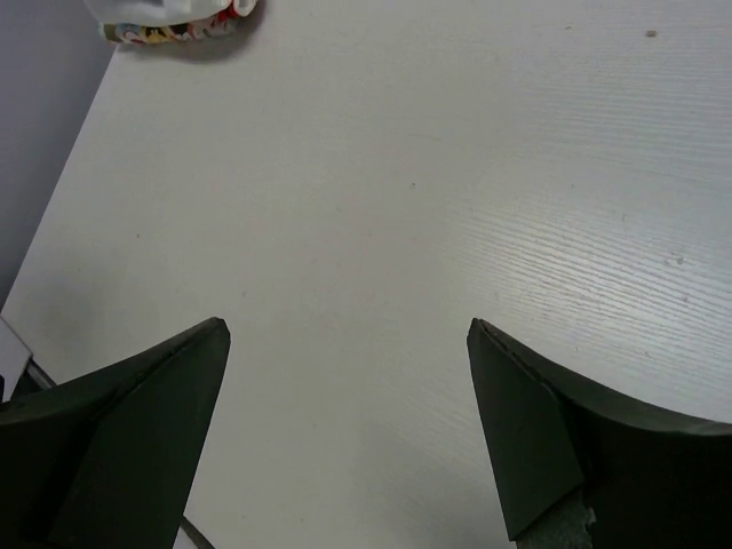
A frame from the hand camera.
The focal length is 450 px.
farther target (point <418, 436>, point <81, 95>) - point <81, 95>
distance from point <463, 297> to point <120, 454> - 26.1 centimetres
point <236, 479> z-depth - 38.0 centimetres
